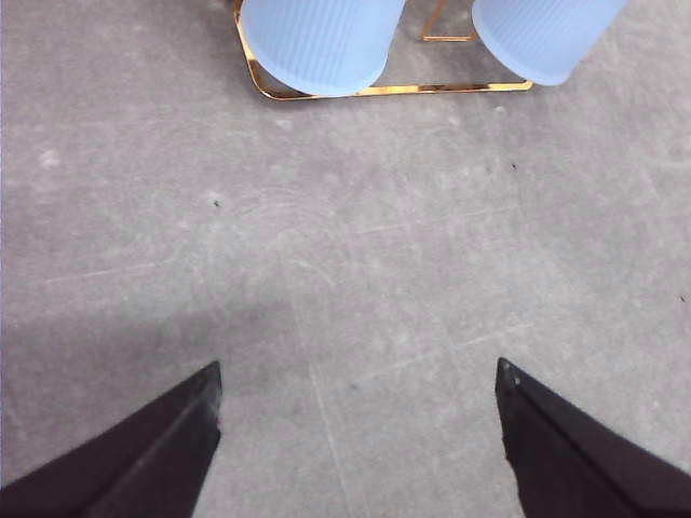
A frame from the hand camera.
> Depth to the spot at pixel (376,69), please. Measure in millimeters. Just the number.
277
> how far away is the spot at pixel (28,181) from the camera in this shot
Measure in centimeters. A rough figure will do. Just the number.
24
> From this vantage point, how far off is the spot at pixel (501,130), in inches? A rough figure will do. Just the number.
15
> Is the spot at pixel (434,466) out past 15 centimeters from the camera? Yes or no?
Yes.
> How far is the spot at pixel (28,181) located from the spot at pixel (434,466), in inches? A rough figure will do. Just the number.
10
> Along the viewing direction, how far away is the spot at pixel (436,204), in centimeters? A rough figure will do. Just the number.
32
